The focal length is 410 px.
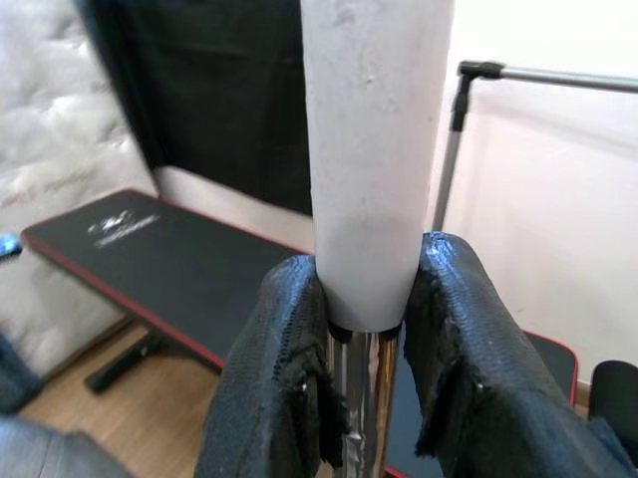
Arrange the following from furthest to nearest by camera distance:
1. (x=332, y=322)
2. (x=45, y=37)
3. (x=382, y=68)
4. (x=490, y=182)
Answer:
(x=45, y=37)
(x=490, y=182)
(x=332, y=322)
(x=382, y=68)

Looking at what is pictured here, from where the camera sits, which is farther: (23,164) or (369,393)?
(23,164)

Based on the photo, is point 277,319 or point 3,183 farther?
point 3,183

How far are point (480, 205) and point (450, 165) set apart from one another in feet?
0.414

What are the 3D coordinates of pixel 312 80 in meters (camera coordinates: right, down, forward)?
(-0.001, -0.025, 0.065)

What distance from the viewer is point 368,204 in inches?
2.69

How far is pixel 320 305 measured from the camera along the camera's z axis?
0.265 ft

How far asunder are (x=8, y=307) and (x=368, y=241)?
1144 millimetres

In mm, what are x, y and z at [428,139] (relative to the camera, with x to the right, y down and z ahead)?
(18, -16, 67)

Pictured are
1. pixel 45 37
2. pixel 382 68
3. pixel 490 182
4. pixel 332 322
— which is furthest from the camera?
pixel 45 37

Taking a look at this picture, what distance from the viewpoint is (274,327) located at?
0.071 meters

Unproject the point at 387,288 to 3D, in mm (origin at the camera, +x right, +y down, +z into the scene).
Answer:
(13, 10, 77)

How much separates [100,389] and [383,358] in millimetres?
1203

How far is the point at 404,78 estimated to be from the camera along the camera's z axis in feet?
0.197

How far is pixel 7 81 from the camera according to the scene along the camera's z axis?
0.905 m

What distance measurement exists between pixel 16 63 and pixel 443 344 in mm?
1179

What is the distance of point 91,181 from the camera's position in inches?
41.45

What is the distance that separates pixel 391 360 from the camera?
9.2 cm

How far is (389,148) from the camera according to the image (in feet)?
0.211

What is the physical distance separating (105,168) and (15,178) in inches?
7.94

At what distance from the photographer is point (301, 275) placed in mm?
83

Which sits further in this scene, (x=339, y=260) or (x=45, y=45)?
(x=45, y=45)

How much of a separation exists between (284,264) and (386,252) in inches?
1.01
